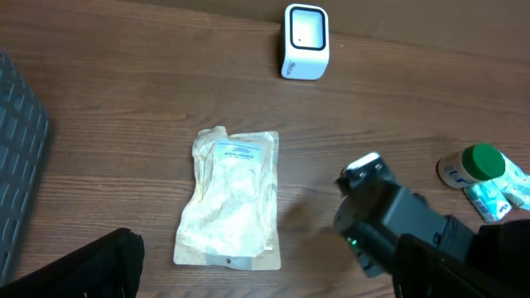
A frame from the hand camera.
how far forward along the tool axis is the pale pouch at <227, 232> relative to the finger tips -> Approx. 23 cm.
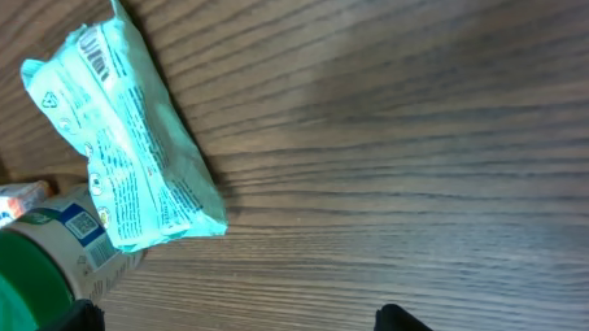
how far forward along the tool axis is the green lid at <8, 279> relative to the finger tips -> Approx. 8 cm.
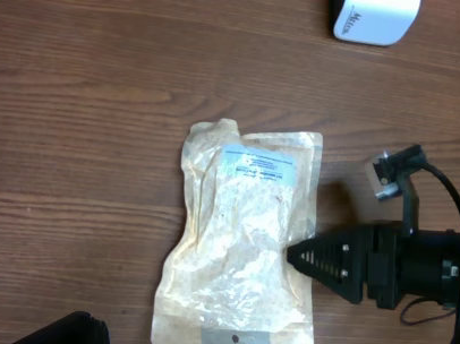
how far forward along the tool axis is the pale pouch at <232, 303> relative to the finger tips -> Approx. 20 cm.
